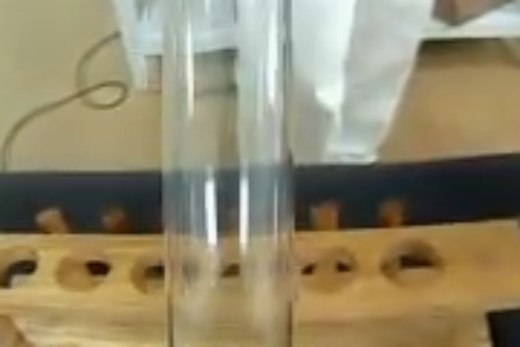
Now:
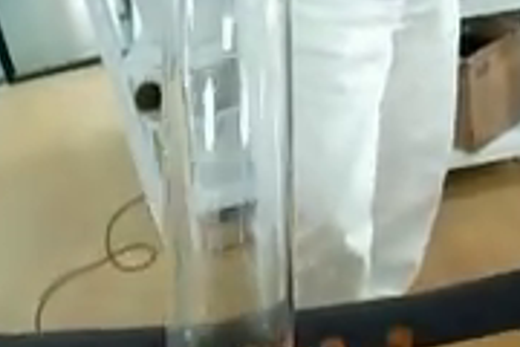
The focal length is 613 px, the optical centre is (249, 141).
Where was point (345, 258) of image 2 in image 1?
[315, 111]
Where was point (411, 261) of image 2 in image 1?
[381, 120]
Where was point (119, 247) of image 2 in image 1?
[91, 84]
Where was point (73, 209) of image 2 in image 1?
[46, 46]
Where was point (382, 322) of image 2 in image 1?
[371, 193]
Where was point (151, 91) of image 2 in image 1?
out of view
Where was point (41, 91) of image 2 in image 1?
out of view
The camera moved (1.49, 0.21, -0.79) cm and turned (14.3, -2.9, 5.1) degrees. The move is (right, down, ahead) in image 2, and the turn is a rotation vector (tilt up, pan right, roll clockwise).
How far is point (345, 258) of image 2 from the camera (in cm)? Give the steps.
In image 1: (315, 111)
Lens distortion: small
With the camera's turn undone = (315, 111) rotated by (-14.3, 2.9, -5.1) degrees = (352, 258)
Shift in x = 352 - 345 = 7 px, too small to triangulate
Depth: about 102.5 cm
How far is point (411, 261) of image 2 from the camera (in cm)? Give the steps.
In image 1: (381, 120)
Lens distortion: too large to triangulate
Depth: about 126.9 cm
